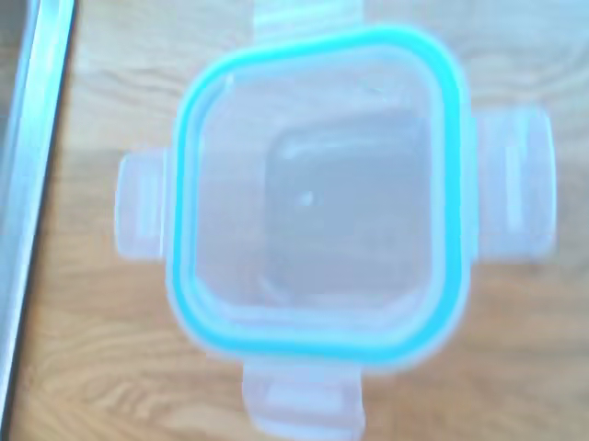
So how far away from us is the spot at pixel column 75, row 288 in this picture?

13.3 inches

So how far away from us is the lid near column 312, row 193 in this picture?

11.1 inches

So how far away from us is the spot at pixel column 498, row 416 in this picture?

9.4 inches

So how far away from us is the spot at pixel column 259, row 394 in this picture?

11.2 inches

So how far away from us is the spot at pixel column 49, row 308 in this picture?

13.5 inches

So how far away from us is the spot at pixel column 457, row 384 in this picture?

9.7 inches

